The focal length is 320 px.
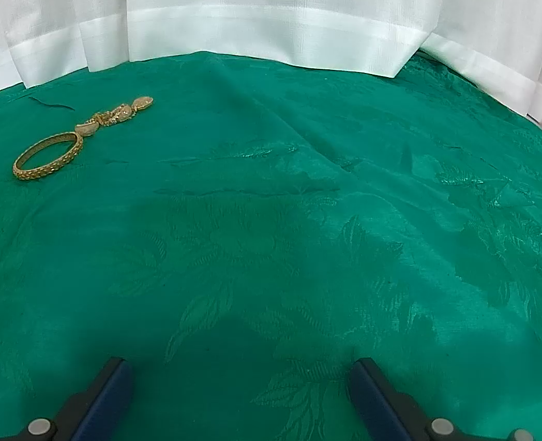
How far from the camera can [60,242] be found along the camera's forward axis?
0.146m

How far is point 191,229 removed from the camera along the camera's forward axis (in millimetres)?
157

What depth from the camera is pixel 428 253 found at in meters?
0.157

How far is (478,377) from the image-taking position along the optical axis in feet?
0.346

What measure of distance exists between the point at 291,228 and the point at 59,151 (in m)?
0.210

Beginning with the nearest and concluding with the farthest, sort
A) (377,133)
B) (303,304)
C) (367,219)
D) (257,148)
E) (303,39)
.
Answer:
1. (303,304)
2. (367,219)
3. (257,148)
4. (377,133)
5. (303,39)

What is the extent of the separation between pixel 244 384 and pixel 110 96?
13.69 inches

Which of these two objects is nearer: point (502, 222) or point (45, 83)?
point (502, 222)

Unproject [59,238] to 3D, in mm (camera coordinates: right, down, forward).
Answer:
(-117, 6, 149)

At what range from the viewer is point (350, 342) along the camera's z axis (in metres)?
0.117

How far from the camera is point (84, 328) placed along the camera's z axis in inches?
4.34

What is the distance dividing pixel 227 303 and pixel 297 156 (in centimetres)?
11.7

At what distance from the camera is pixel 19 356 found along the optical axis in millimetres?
95

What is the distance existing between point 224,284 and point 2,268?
0.130m

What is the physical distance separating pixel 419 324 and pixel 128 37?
0.514 meters

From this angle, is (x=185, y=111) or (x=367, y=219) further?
(x=185, y=111)

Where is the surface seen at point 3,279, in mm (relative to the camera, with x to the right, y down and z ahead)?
(-143, 26, 124)

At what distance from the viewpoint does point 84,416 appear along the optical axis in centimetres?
6.1

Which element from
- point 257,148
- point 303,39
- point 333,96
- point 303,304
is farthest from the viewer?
point 303,39

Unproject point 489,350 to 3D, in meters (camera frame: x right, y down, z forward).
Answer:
(0.106, 0.055, 0.115)

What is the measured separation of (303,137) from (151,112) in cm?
14.6

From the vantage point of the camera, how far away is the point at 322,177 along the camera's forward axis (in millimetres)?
193

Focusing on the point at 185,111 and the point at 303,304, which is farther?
the point at 185,111
